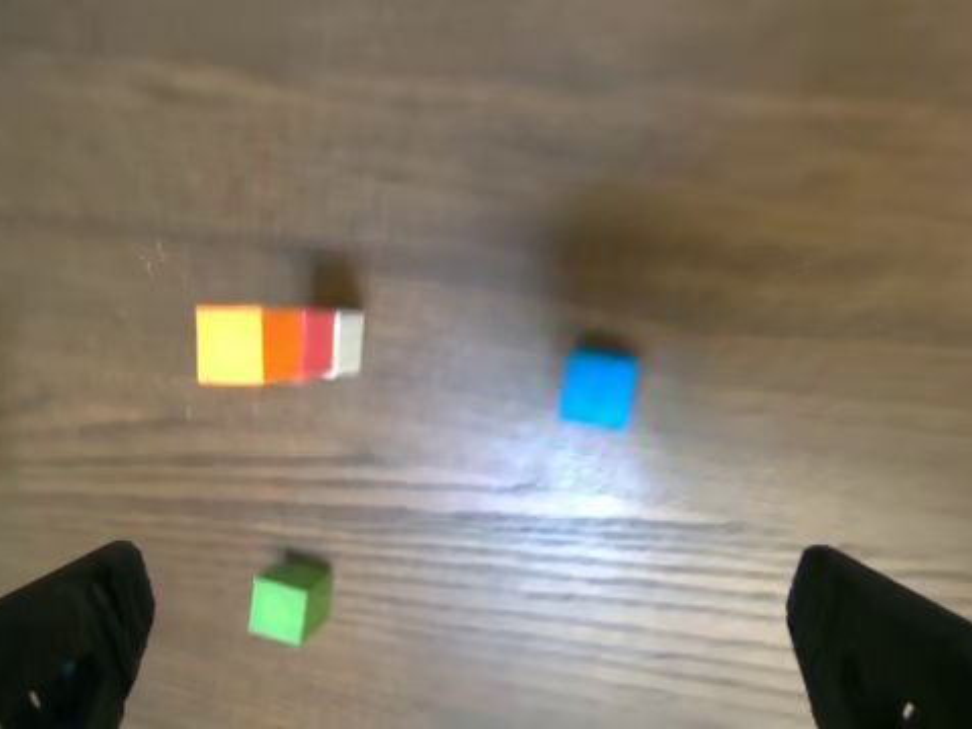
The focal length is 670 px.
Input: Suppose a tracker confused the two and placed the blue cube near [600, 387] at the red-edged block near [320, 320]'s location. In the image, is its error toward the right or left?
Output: left
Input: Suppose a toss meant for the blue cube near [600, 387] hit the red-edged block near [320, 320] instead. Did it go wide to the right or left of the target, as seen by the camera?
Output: left
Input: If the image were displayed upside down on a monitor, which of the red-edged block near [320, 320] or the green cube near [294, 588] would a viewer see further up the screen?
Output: the green cube
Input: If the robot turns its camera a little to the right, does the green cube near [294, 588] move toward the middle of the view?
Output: no
